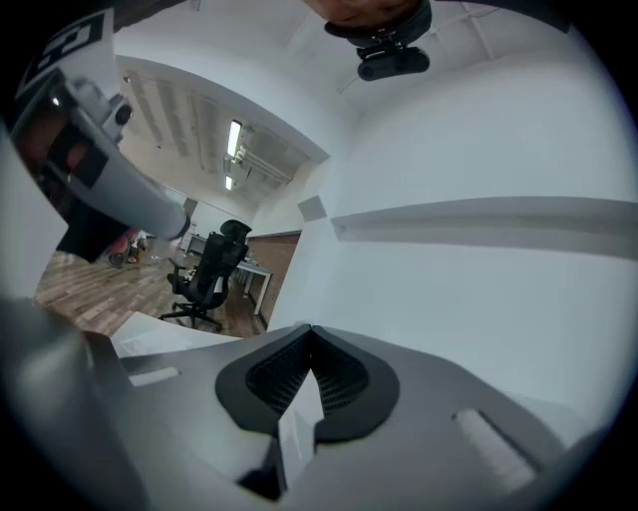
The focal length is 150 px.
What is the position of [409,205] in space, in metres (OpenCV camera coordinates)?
(0.519, -0.270, 0.754)

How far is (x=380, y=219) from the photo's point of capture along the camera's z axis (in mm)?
1052

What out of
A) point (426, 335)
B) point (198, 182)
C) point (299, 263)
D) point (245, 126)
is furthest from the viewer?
point (198, 182)

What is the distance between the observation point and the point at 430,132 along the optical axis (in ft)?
2.310

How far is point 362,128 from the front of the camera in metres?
1.348

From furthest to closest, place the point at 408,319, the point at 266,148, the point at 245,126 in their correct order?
the point at 266,148 → the point at 245,126 → the point at 408,319

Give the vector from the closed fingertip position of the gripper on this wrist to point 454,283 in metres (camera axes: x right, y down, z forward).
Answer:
(0.680, 0.100, 0.477)

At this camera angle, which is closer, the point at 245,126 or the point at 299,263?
the point at 299,263

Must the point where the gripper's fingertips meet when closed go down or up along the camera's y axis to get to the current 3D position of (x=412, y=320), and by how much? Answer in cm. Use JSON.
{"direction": "down", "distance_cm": 31.1}

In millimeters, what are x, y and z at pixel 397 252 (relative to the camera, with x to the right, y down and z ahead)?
(505, -5, 886)

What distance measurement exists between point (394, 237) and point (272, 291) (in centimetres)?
174.3

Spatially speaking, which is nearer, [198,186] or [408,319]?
[408,319]

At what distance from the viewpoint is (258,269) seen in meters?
2.217

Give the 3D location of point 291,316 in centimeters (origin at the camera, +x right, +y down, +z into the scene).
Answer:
(-21.7, 53.9, 120.0)

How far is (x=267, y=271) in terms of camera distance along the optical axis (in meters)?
2.285

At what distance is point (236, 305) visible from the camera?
2344mm

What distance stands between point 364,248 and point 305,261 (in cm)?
50.6

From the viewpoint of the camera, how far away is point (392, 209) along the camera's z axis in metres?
0.860

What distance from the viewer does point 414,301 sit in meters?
0.717

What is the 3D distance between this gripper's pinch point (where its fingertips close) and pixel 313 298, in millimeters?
1167

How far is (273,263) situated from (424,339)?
2126 millimetres

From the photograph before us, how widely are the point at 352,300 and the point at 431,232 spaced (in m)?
0.681

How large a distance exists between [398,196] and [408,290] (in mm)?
558

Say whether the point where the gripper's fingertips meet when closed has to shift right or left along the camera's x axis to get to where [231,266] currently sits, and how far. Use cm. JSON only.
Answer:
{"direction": "left", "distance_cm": 84.4}

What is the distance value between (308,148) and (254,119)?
0.629 metres

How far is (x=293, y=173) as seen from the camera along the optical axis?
321.1cm

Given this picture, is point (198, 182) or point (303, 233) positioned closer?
point (303, 233)
